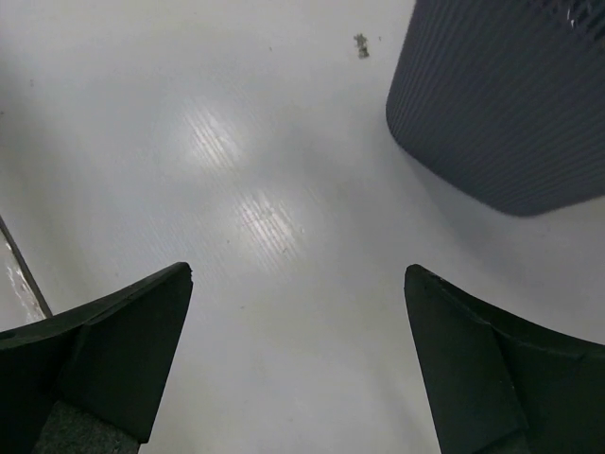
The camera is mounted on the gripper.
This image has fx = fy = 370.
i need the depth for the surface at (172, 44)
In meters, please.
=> Estimated at 0.381 m.
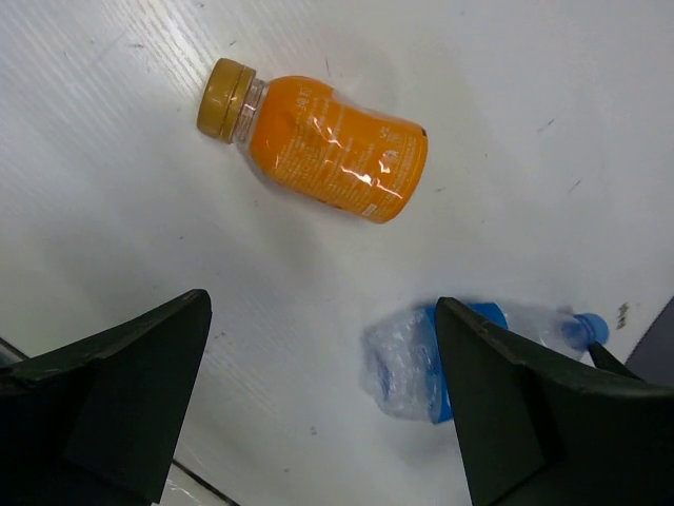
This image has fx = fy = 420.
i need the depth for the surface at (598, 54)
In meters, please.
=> Estimated at 0.313 m.
